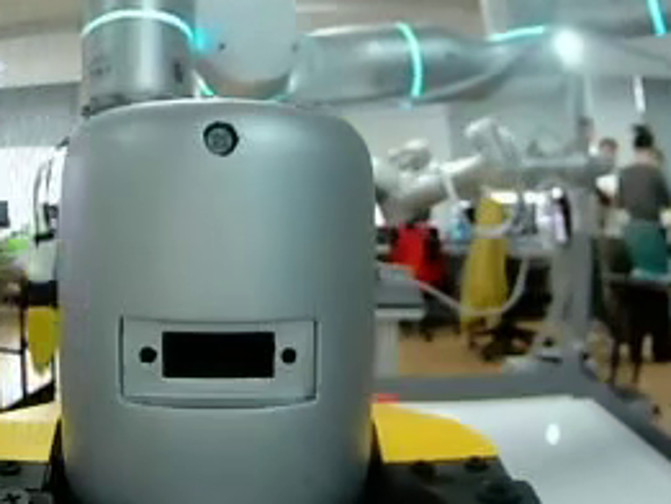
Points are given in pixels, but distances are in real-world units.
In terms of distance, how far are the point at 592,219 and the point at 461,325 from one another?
2.46 m

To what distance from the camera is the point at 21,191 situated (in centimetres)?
492.9

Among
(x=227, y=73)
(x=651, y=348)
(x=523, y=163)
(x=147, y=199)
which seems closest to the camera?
(x=147, y=199)

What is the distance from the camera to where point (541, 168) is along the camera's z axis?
5.849ft

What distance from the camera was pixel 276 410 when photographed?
0.08 metres

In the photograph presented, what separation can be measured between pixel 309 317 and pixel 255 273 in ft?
0.03

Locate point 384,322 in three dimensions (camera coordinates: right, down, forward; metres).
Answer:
(0.145, 0.206, 1.579)

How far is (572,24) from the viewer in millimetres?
607

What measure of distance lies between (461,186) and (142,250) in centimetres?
155.1

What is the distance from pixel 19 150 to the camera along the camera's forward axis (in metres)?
4.91

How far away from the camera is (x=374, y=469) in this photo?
0.09 metres

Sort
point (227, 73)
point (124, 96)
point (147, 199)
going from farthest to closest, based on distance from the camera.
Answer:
point (227, 73), point (124, 96), point (147, 199)

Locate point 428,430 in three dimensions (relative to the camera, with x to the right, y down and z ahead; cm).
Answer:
(1.8, 3.3, 9.8)

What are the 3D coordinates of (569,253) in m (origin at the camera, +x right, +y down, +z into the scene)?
(1.003, 0.033, 2.183)

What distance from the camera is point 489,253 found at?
366.8 centimetres

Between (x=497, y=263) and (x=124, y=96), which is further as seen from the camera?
(x=497, y=263)

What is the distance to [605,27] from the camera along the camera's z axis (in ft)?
1.96

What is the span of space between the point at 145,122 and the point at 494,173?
1591mm

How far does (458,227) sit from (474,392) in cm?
383.5

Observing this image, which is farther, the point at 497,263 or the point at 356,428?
the point at 497,263

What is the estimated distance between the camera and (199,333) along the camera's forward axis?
2.90 inches

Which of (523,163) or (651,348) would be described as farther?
(651,348)

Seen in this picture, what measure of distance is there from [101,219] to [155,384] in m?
0.03
